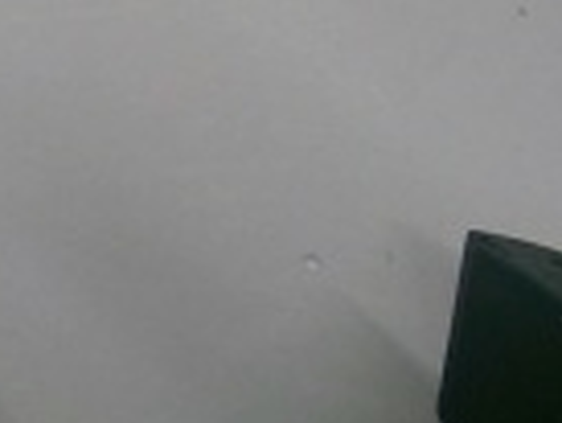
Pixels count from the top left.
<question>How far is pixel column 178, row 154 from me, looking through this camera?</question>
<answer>4.8 inches</answer>
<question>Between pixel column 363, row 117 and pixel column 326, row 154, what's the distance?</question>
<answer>0.3 inches</answer>
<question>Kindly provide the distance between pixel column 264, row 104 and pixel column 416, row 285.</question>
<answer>1.3 inches</answer>
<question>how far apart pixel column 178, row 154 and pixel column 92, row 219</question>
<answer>0.6 inches</answer>
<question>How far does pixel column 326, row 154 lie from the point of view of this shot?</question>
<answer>5.0 inches</answer>
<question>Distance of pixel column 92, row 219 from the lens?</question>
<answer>4.5 inches</answer>
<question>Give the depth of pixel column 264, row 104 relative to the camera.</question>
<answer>5.1 inches</answer>
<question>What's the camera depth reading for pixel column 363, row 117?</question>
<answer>5.2 inches</answer>
